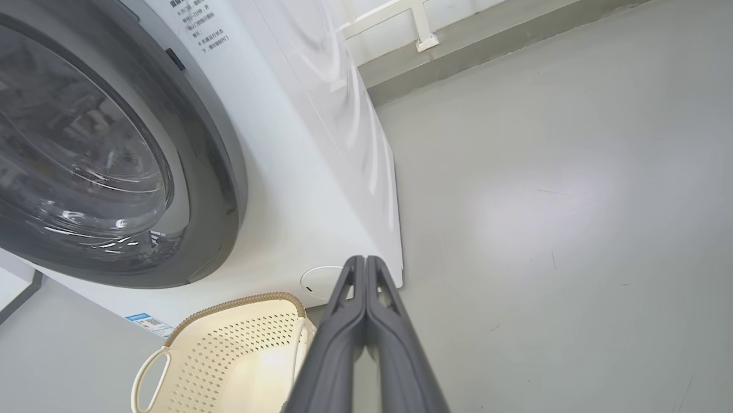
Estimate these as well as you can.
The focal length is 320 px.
What's the z-distance of the white railing located at (x=418, y=13) from the camera? I need it in mm. Number only. Answer: 983
Depth estimate for the point at (x=223, y=7), please. I need it in mm. Number only. Answer: 259
400 mm — is the soft pale glare located at (x=543, y=201) closer than that to the camera? Yes or no? Answer: No.
